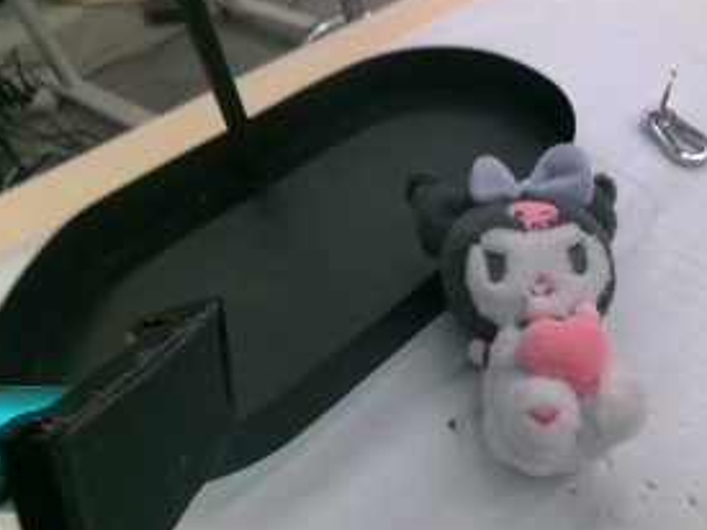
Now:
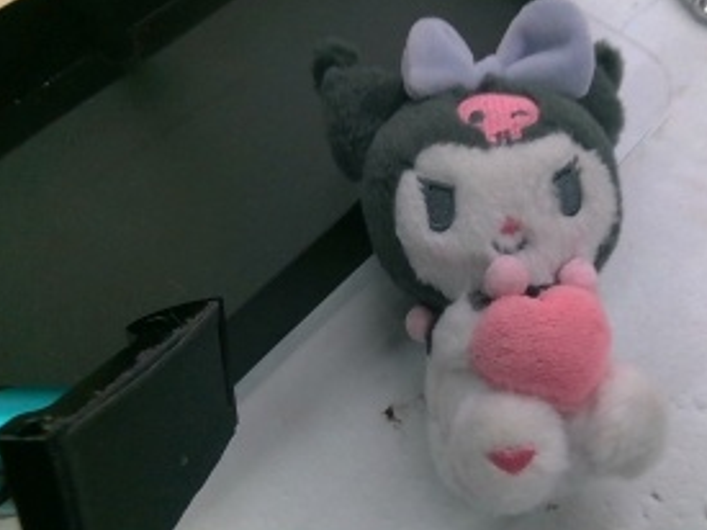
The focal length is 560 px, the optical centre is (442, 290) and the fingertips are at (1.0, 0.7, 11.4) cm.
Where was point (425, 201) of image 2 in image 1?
[486, 263]
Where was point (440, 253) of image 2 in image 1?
[496, 295]
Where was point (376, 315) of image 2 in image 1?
[442, 357]
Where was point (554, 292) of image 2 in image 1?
[569, 318]
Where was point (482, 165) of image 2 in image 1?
[522, 242]
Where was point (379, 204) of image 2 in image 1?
[454, 266]
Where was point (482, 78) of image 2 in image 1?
[521, 192]
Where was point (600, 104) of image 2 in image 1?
[600, 211]
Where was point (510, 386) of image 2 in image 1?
[542, 372]
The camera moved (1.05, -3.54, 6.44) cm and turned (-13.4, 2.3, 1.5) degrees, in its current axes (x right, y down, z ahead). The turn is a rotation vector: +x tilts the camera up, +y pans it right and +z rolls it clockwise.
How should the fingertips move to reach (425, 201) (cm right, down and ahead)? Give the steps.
In image 1: (486, 263)
Lens distortion: small
Without the rotation = (486, 263) rotated by (13.4, -2.3, -1.5) degrees = (462, 127)
Disparity in y = 127 - 201 = -74 px
Pixels from centre = 127 - 290 = -163 px
Depth = (focal length * move down - pixels from centre * move ahead) / disparity = (560 * (-3.54) - (-163) * 6.44) / (-74) = (-1982.4 - (-1049.72)) / (-74) = -932.68 / (-74) = 12.6 cm
Right of the camera = (x - centre x) * depth / focal length = (425 - 442) * 12.6 / 560 = -0.4 cm
Down from the camera = (y - centre y) * depth / focal length = (201 - 290) * 12.6 / 560 = -2.0 cm
Offset = (right, down, depth) - fingertips = (-0.4, -2.0, 12.6) - (1.0, 0.7, 11.4) = (-1.4, -2.7, 1.2) cm
Is that point where the fingertips would close? no
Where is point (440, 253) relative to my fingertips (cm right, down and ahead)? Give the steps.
In image 1: (496, 295)
Lens distortion: small
Without the rotation = (496, 295) rotated by (13.4, -2.3, -1.5) degrees = (473, 161)
Disparity in y = 161 - 253 = -92 px
Pixels from centre = 161 - 290 = -129 px
Depth = (focal length * move down - pixels from centre * move ahead) / disparity = (560 * (-3.54) - (-129) * 6.44) / (-92) = (-1982.4 - (-830.76)) / (-92) = -1151.64 / (-92) = 12.5 cm
Right of the camera = (x - centre x) * depth / focal length = (440 - 442) * 12.5 / 560 = 0.0 cm
Down from the camera = (y - centre y) * depth / focal length = (253 - 290) * 12.5 / 560 = -0.8 cm
Offset = (right, down, depth) - fingertips = (0.0, -0.8, 12.5) - (1.0, 0.7, 11.4) = (-1.0, -1.5, 1.1) cm
Is that point where the fingertips would close? no
